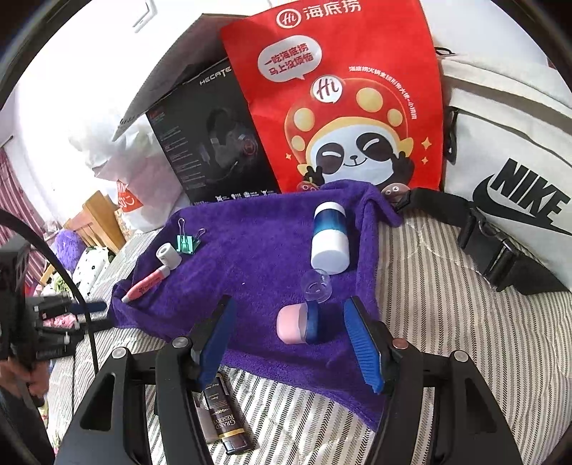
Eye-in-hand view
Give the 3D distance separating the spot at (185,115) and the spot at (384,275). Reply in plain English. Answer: It's about 14 inches.
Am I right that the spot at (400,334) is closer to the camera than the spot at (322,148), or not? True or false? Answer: True
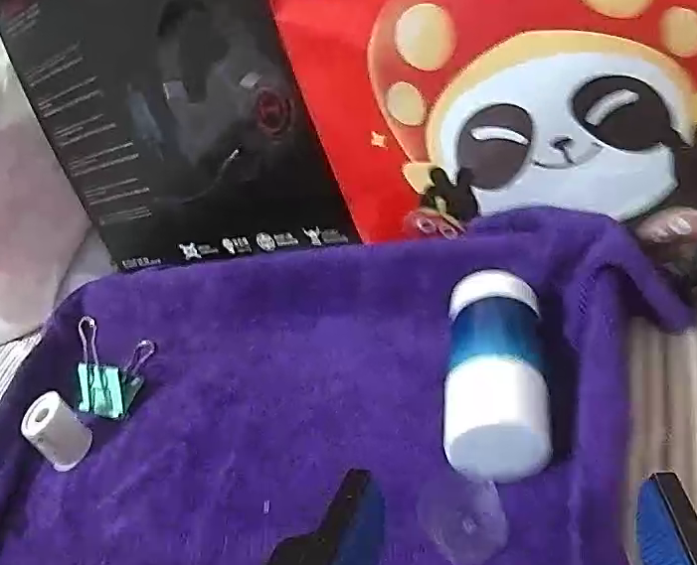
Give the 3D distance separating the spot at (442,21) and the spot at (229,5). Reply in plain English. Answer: It's about 4 inches.
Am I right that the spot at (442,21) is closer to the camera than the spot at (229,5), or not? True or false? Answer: True
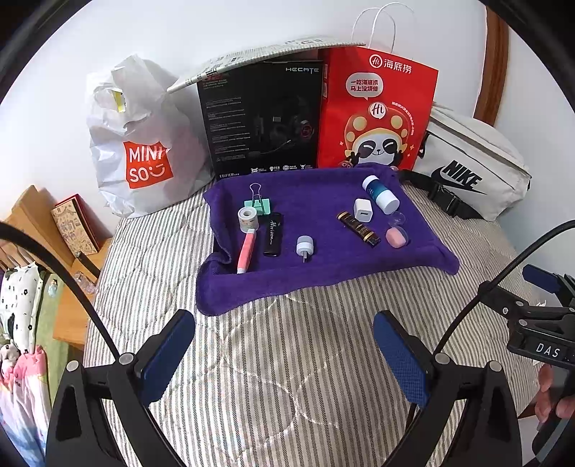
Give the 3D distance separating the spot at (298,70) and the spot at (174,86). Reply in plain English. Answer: It's about 8 inches.
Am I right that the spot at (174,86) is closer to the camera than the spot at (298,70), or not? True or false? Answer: True
